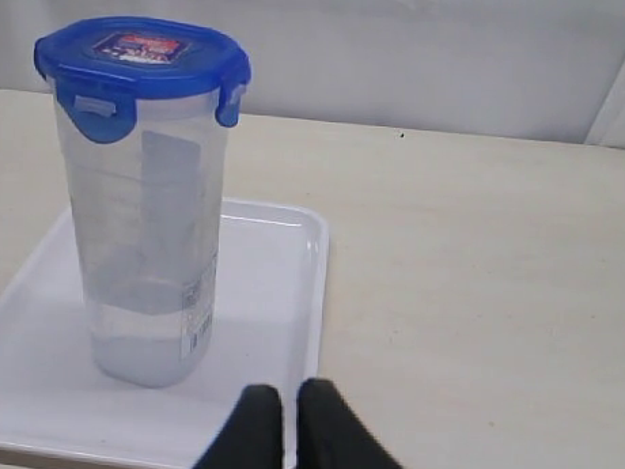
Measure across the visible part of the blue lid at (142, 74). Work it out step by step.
True size ~ 8.1 cm
Endpoints: (55, 86), (248, 60)
Apparent size = sqrt((248 - 55)**2 + (86 - 60)**2) = 195 px
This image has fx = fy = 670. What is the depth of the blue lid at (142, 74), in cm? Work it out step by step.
Distance = focal length * true size / apparent size = 670 * 8.1 / 195 = 27.8 cm
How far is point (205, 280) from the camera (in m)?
0.357
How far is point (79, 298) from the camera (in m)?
0.441
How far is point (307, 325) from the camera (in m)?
0.426
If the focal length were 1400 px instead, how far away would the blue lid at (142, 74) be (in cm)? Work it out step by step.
Distance = focal length * true size / apparent size = 1400 * 8.1 / 195 = 58.2 cm
